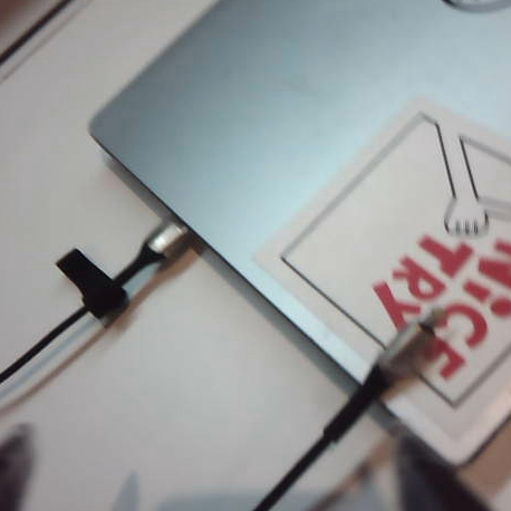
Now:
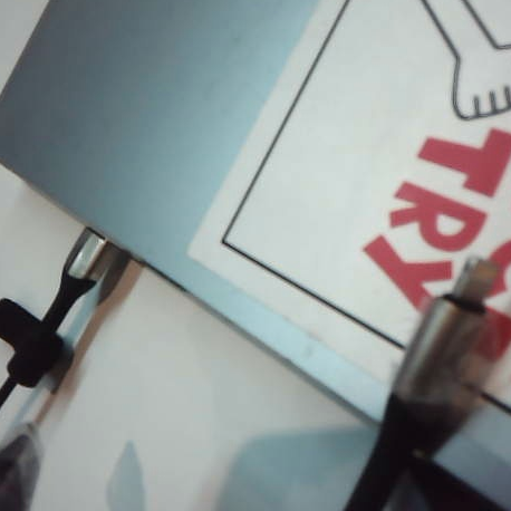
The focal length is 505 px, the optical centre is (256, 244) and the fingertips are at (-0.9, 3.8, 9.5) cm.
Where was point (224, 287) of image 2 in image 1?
[277, 286]
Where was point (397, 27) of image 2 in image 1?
[424, 166]
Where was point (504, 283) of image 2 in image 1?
[446, 324]
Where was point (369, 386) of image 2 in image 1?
[359, 362]
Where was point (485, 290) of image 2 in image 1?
[436, 325]
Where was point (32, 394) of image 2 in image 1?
[86, 325]
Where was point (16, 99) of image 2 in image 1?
[129, 107]
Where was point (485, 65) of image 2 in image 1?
[468, 206]
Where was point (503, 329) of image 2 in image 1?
[440, 346]
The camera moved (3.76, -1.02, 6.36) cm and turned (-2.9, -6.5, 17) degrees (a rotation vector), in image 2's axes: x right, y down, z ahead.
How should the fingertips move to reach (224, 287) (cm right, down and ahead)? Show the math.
Same point in image 1: (277, 286)
Lens distortion: small
With the camera's turn undone = (277, 286) rotated by (2.9, 6.5, -17) degrees = (342, 245)
Disparity in x = 342 - 224 = 118 px
Pixels from centre = 342 - 256 = 86 px
Depth = (focal length * move right - pixels from centre * move ahead) / disparity = (505 * 3.76 - 86 * 6.36) / 118 = (1898.8 - 546.96) / 118 = 1351.84 / 118 = 11.5 cm
Right of the camera = (x - centre x) * depth / focal length = (224 - 256) * 11.5 / 505 = -0.7 cm
Down from the camera = (y - centre y) * depth / focal length = (287 - 244) * 11.5 / 505 = 1.0 cm
Offset = (right, down, depth) - fingertips = (-0.7, 1.0, 11.5) - (-0.9, 3.8, 9.5) = (0.2, -2.8, 2.0) cm
Between the fingers? no
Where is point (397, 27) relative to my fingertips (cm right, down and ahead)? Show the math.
Same point in image 1: (424, 166)
Lens distortion: small
With the camera's turn undone = (424, 166) rotated by (2.9, 6.5, -17) degrees = (456, 79)
Disparity in x = 456 - 397 = 59 px
Pixels from centre = 456 - 256 = 200 px
Depth = (focal length * move right - pixels from centre * move ahead) / disparity = (505 * 3.76 - 200 * 6.36) / 59 = (1898.8 - 1272) / 59 = 626.8 / 59 = 10.6 cm
Right of the camera = (x - centre x) * depth / focal length = (397 - 256) * 10.6 / 505 = 3.0 cm
Down from the camera = (y - centre y) * depth / focal length = (27 - 244) * 10.6 / 505 = -4.6 cm
Offset = (right, down, depth) - fingertips = (3.0, -4.6, 10.6) - (-0.9, 3.8, 9.5) = (3.9, -8.4, 1.1) cm
Between the fingers? no
